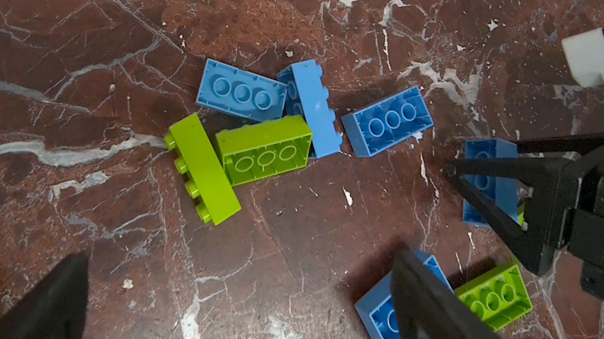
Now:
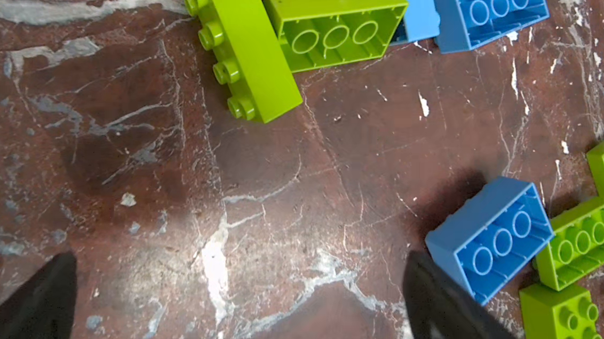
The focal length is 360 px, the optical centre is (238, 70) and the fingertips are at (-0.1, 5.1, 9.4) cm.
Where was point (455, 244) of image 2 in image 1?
[372, 307]
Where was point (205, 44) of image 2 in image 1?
[178, 170]
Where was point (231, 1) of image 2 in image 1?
[189, 145]
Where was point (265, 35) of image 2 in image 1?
[213, 165]
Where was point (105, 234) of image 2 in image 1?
[112, 310]
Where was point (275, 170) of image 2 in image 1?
[233, 255]
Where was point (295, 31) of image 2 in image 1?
[236, 158]
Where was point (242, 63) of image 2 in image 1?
[198, 185]
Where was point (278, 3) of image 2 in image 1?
[222, 142]
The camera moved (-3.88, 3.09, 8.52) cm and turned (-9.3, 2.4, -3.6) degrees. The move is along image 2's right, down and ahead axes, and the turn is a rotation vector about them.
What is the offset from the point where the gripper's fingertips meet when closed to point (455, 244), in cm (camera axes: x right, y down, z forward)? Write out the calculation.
In image 1: (372, 307)
Lens distortion: small
Corrected for the turn = (372, 307) rotated by (9.3, -2.4, 3.6) degrees = (333, 235)
Parallax in x = 333 − 455 = -122 px
Pixels from centre = 333 − 238 = 95 px
Depth = (focal length × move right − pixels from centre × move ahead) / parallax = (360 × (-3.88) − 95 × 8.52) / (-122) = (-1396.8 − 809.4) / (-122) = -2206.2 / (-122) = 18.1 cm
Right of the camera ≈ 11.0 cm
Down from the camera ≈ 8.2 cm
From the fingertips = (right, down, depth) − fingertips = (11.0, 8.2, 18.1) − (-0.1, 5.1, 9.4) = (11.1, 3.1, 8.7) cm
Between the fingers? no
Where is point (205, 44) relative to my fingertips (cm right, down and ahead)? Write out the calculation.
In image 1: (178, 170)
Lens distortion: small, but non-square pixels can throw off triangulation
Depth by eye ≈ 16.2 cm
Right of the camera = (x − centre x) × depth / focal length = (205 − 238) × 16.2 / 360 = -1.5 cm
Down from the camera = (y − centre y) × depth / focal length = (44 − 70) × 16.2 / 360 = -1.2 cm
From the fingertips = (right, down, depth) − fingertips = (-1.5, -1.2, 16.2) − (-0.1, 5.1, 9.4) = (-1.4, -6.3, 6.8) cm
Between the fingers? no
